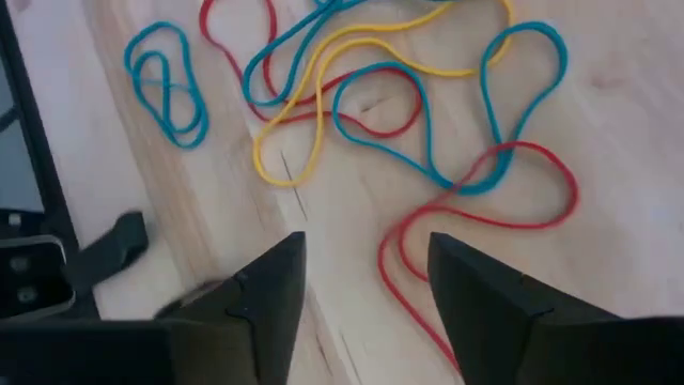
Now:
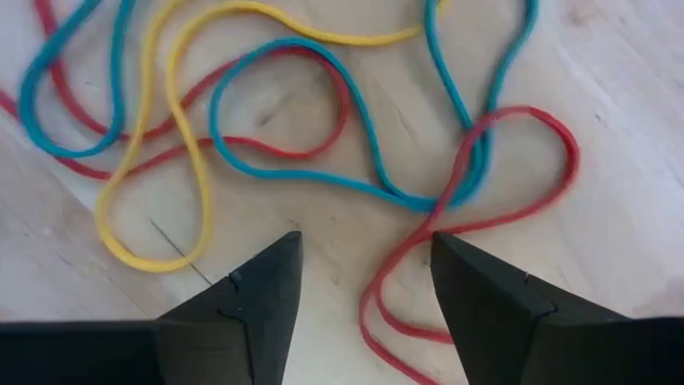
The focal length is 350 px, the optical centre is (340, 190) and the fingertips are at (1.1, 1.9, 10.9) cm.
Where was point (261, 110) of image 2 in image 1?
[365, 103]
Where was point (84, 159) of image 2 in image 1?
[261, 108]
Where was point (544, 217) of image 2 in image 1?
[543, 231]
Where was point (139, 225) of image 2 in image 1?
[274, 154]
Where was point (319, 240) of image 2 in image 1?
[375, 191]
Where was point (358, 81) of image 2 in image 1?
[429, 97]
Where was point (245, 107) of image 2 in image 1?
[356, 99]
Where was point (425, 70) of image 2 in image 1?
[476, 99]
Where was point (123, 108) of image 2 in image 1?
[291, 85]
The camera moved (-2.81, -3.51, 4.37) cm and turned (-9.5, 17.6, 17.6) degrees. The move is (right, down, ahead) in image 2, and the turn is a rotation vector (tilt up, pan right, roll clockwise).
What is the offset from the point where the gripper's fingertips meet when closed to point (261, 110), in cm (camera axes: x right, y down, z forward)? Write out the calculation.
Same point in image 1: (365, 103)
Lens distortion: small
Corrected for the turn = (365, 103) rotated by (9.5, -17.6, -17.6) degrees = (215, 47)
Shift in y = 47 - 110 = -63 px
Pixels from centre = 47 - 190 = -143 px
Depth = (focal length * move down - pixels from centre * move ahead) / shift = (350 * (-3.51) - (-143) * 4.37) / (-63) = (-1228.5 - (-624.91)) / (-63) = -603.59 / (-63) = 9.6 cm
Right of the camera = (x - centre x) * depth / focal length = (261 - 340) * 9.6 / 350 = -2.2 cm
Down from the camera = (y - centre y) * depth / focal length = (110 - 190) * 9.6 / 350 = -2.2 cm
Offset = (right, down, depth) - fingertips = (-2.2, -2.2, 9.6) - (1.1, 1.9, 10.9) = (-3.3, -4.1, -1.3) cm
Between the fingers? no
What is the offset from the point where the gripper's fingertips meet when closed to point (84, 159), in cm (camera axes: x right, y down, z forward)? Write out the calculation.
Same point in image 1: (261, 108)
Lens distortion: small
Corrected for the turn = (261, 108) rotated by (9.5, -17.6, -17.6) degrees = (92, 80)
Shift in y = 80 - 159 = -79 px
Pixels from centre = 80 - 190 = -110 px
Depth = (focal length * move down - pixels from centre * move ahead) / shift = (350 * (-3.51) - (-110) * 4.37) / (-79) = (-1228.5 - (-480.7)) / (-79) = -747.8 / (-79) = 9.5 cm
Right of the camera = (x - centre x) * depth / focal length = (84 - 340) * 9.5 / 350 = -6.9 cm
Down from the camera = (y - centre y) * depth / focal length = (159 - 190) * 9.5 / 350 = -0.8 cm
Offset = (right, down, depth) - fingertips = (-6.9, -0.8, 9.5) - (1.1, 1.9, 10.9) = (-8.0, -2.7, -1.4) cm
Between the fingers? no
